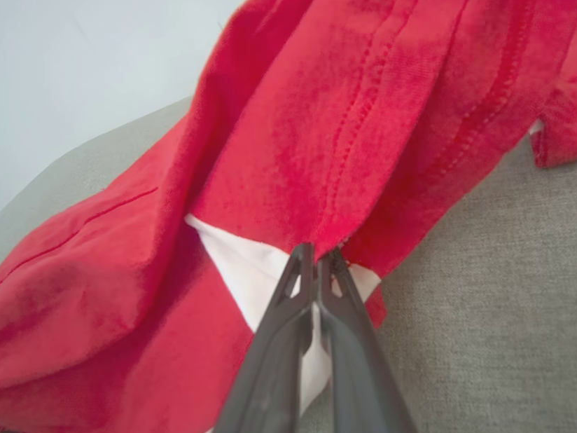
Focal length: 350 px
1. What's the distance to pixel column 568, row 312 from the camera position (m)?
0.104 m
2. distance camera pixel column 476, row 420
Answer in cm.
10.1 cm
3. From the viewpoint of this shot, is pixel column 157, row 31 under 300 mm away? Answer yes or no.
No
